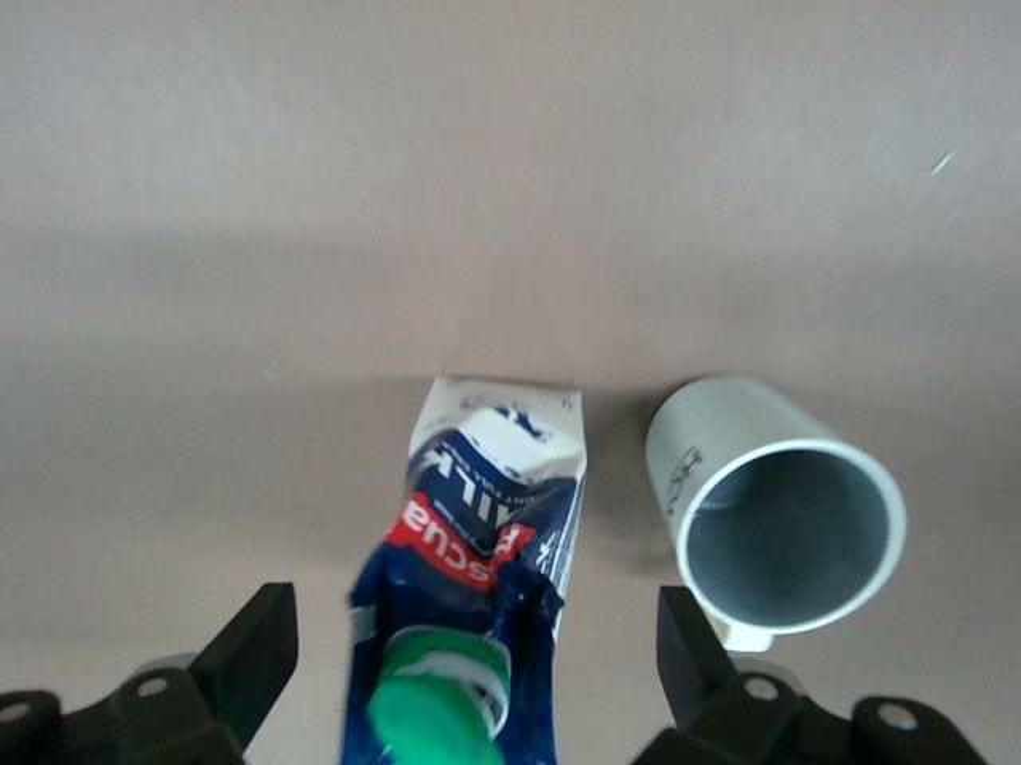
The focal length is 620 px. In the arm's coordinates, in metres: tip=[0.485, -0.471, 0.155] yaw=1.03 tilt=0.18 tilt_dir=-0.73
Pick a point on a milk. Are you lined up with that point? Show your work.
Milk: pixel (471, 576)
Where the gripper would land: (476, 622)
Gap right in the image ≈ -0.002 m
Gap up in the image ≈ 0.008 m
Image right, in the arm's axes = (cos(yaw), sin(yaw)) = (cos(1.03), sin(1.03)) = (0.515, 0.857)
Image up, in the arm's axes = (-sin(yaw), cos(yaw)) = (-0.857, 0.515)
Move = gap right × image right + gap up × image up = -0.002 × (0.515, 0.857) + 0.008 × (-0.857, 0.515) = (-0.008, 0.002) m
Target = tip + move = (0.485, -0.471) + (-0.008, 0.002) = (0.477, -0.469) m
Distance to move = √((-0.008)² + 0.002²) = 0.008 m
Lined up (within 0.02 m)? 0.008 < 0.02, so yes
